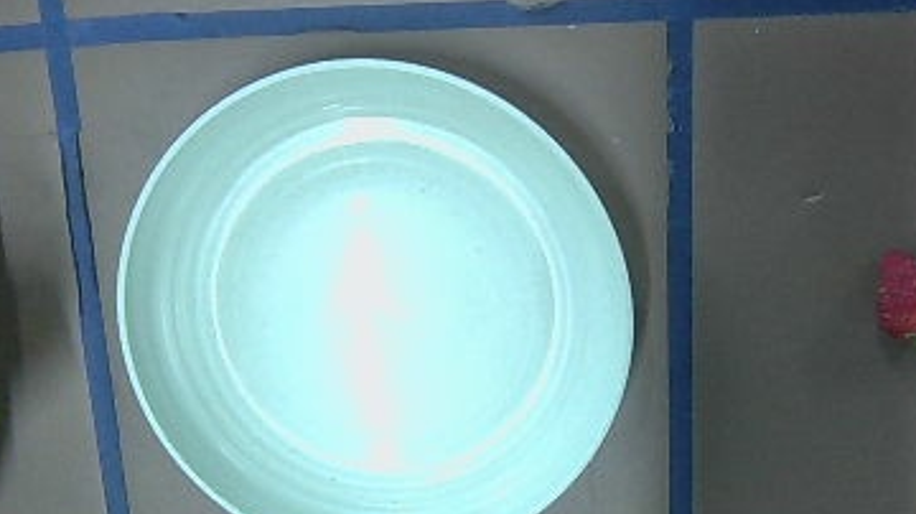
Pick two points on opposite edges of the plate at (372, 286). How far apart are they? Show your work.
Physical size ≈ 19.6 cm
Edge pixels: (118, 310), (632, 310)
Size in the image = 632 − 118 = 514 px
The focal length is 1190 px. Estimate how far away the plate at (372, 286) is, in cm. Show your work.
Distance = focal length × physical size ÷ size in the image = 1190 × 19.6 ÷ 514 = 45.4 cm
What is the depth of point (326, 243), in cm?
46.3
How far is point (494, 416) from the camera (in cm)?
47.6
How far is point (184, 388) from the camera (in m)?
0.472
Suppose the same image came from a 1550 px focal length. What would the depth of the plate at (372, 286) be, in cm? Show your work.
Distance = focal length × physical size ÷ size in the image = 1550 × 19.6 ÷ 514 = 59.1 cm
